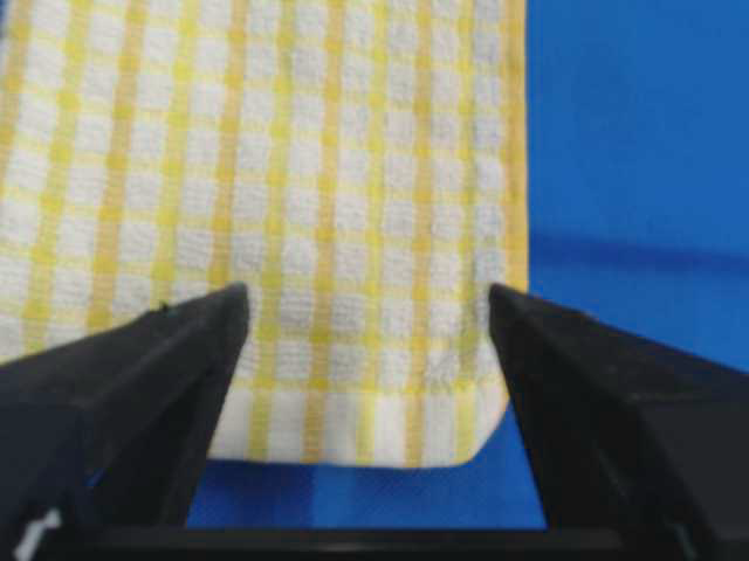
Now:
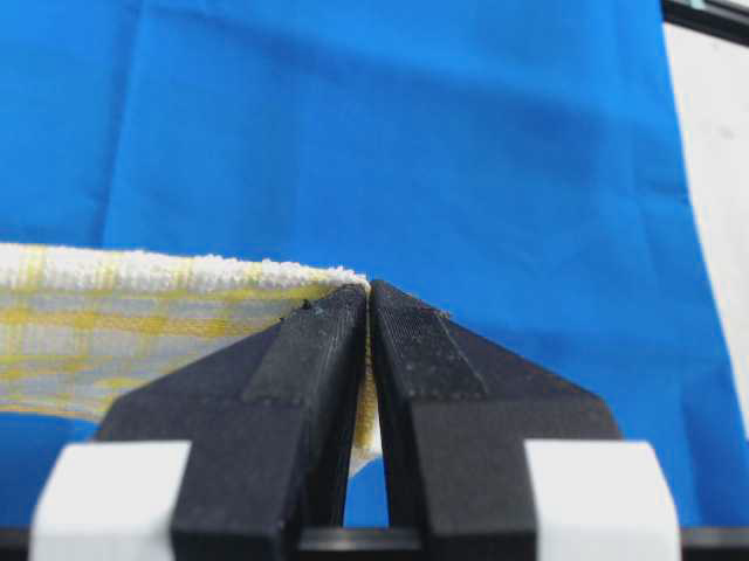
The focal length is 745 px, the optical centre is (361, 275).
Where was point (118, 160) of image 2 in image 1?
out of view
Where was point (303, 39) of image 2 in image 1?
out of view
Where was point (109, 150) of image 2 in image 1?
out of view
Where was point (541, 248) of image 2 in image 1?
out of view
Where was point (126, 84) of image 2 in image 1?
out of view
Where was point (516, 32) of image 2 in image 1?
out of view
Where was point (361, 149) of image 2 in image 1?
out of view
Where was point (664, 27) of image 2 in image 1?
out of view
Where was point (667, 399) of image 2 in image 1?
out of view
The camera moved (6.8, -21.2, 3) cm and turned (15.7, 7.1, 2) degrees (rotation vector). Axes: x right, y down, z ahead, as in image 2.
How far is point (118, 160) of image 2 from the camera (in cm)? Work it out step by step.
In image 1: out of view, so can't triangulate
Depth by eye ≈ 32.0 cm
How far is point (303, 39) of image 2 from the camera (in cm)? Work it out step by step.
In image 1: out of view, so can't triangulate
Depth by eye ≈ 38.0 cm
